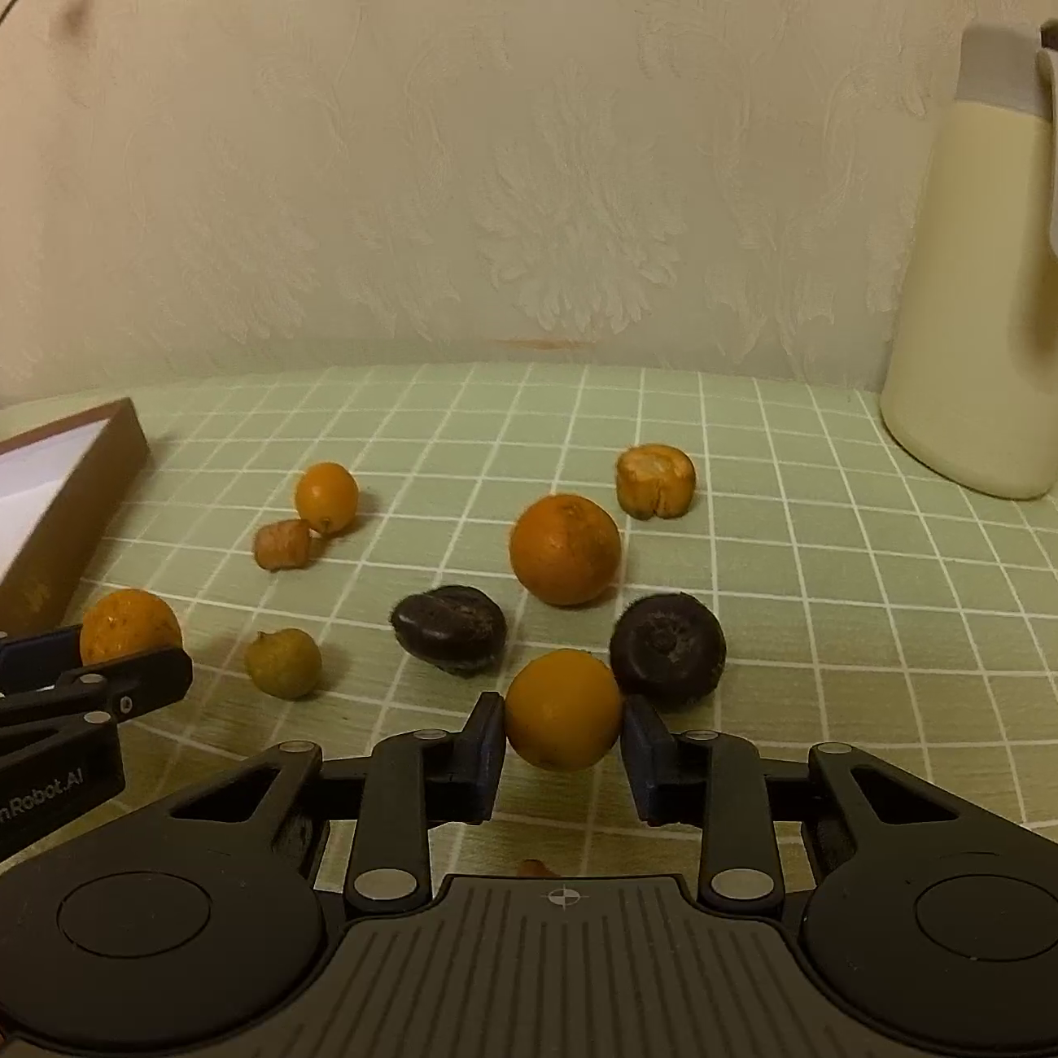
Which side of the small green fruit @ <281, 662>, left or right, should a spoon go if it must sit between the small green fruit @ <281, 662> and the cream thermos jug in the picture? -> Right.
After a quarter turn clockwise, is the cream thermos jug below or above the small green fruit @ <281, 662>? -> Below.
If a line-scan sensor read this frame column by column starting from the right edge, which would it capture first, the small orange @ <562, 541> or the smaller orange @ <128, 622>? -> The small orange.
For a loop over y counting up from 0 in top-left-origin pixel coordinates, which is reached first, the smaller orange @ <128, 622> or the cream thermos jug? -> The cream thermos jug.
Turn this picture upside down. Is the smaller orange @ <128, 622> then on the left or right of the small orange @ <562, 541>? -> Right.
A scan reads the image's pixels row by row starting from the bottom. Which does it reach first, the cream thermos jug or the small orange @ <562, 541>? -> The small orange.
